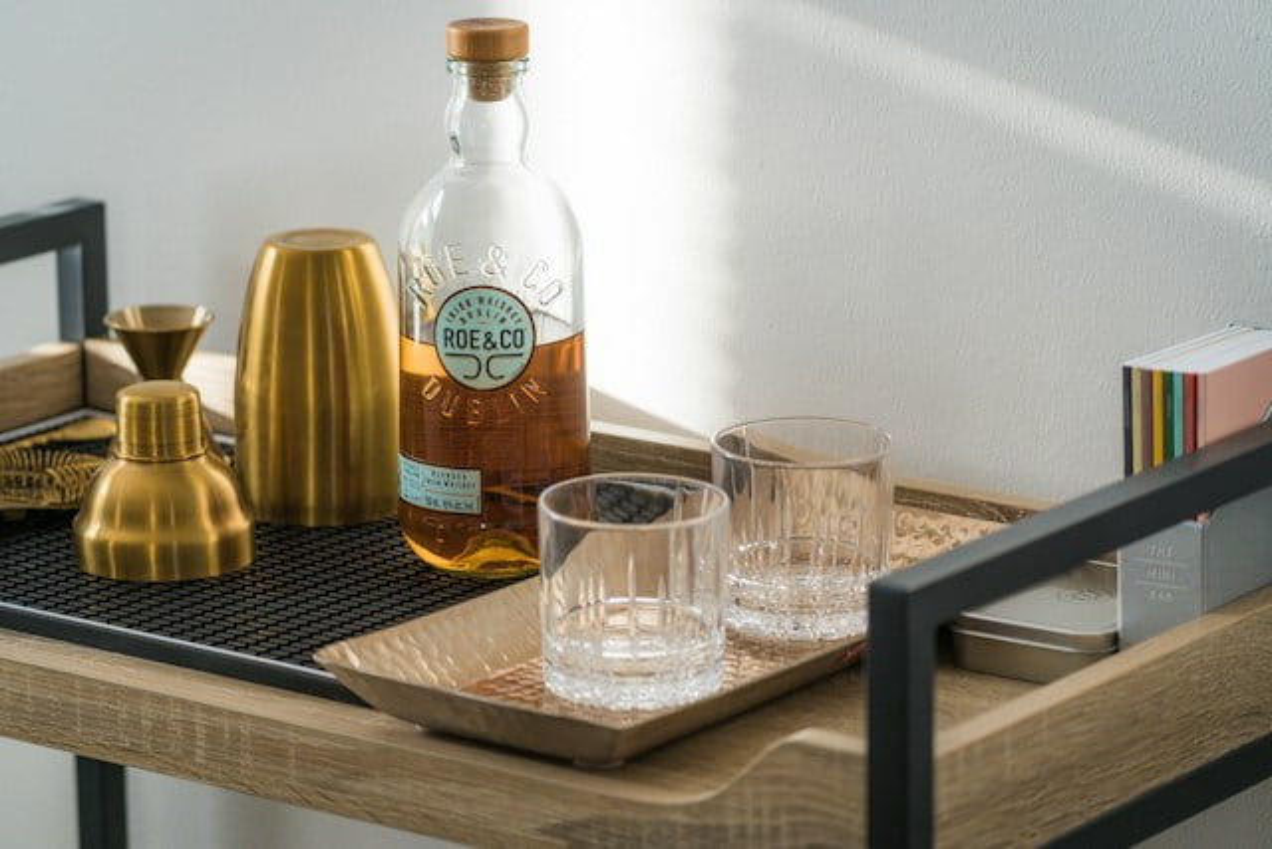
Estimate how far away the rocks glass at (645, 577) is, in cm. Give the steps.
Endpoints: (633, 473), (633, 711)
Real size: about 10.6 cm
Size in pixels = 711 - 473 = 238 px
Focal length: about 3890 px
Depth = focal length * real size / size in pixels = 3890 * 10.6 / 238 = 173.3 cm
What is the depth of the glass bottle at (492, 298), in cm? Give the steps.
Endpoints: (496, 17), (492, 576)
Real size: about 27.3 cm
Size in pixels = sqrt((496 - 492)^2 + (576 - 17)^2) = 559 px
Depth = focal length * real size / size in pixels = 3890 * 27.3 / 559 = 190.0 cm
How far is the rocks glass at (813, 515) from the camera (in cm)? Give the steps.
Endpoints: (802, 417), (802, 640)
Real size: about 10.3 cm
Size in pixels = 640 - 417 = 223 px
Depth = focal length * real size / size in pixels = 3890 * 10.3 / 223 = 179.7 cm
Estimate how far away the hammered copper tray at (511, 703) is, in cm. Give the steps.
Endpoints: (318, 662), (862, 638)
Real size: about 24.5 cm
Size in pixels = sqrt((862 - 318)^2 + (662 - 638)^2) = 545 px
Depth = focal length * real size / size in pixels = 3890 * 24.5 / 545 = 174.9 cm
